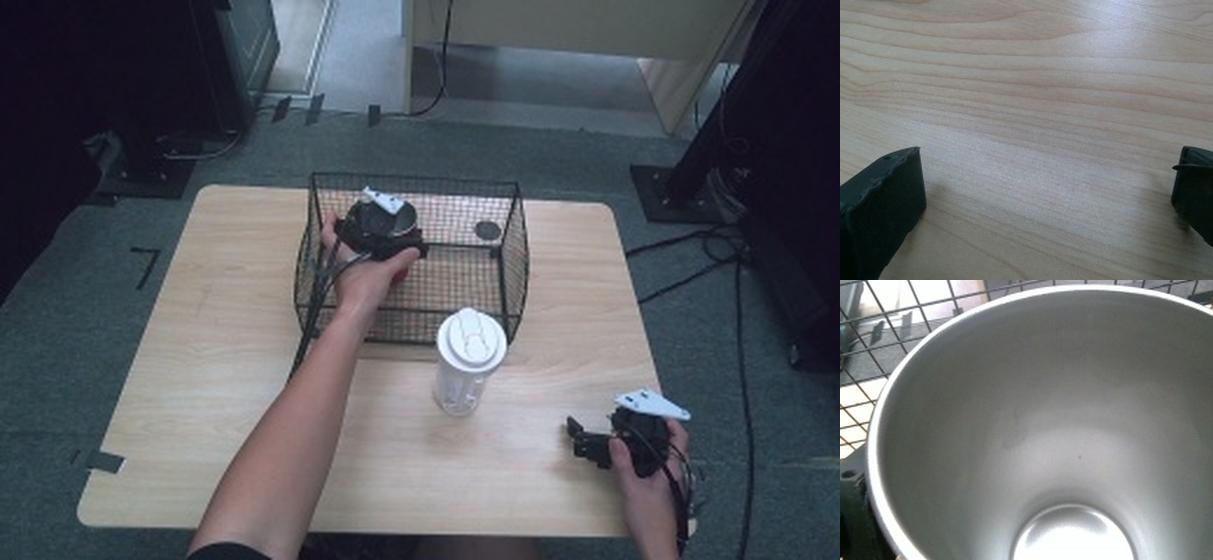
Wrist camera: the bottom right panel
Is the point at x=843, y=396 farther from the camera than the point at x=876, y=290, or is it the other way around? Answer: The point at x=876, y=290
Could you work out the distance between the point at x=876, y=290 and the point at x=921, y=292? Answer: Around 0.8 ft
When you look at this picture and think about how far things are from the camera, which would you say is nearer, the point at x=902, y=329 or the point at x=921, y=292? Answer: The point at x=902, y=329
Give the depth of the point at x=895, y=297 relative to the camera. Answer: Around 5.5 ft
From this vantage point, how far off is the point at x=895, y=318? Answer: Around 5.1 ft
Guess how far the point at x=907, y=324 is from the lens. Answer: Around 4.9 ft
